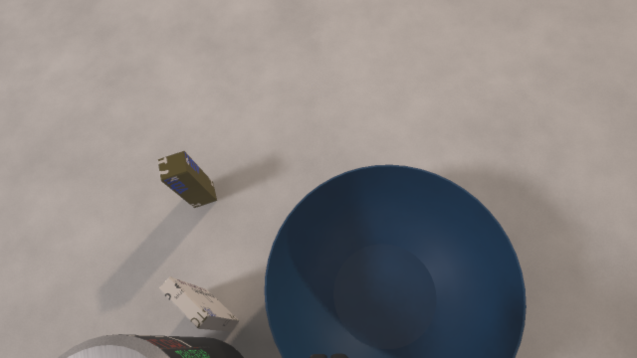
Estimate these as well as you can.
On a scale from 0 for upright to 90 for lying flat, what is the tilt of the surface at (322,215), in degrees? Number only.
26
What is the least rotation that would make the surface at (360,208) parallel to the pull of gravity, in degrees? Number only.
36
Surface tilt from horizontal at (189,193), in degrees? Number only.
90
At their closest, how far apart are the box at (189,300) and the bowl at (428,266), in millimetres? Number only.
31
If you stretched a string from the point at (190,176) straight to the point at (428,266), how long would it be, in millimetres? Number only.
165
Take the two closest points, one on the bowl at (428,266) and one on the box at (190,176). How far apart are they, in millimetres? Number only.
72
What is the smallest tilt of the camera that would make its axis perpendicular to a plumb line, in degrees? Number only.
67
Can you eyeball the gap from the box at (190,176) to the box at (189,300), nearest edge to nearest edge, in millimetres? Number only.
61
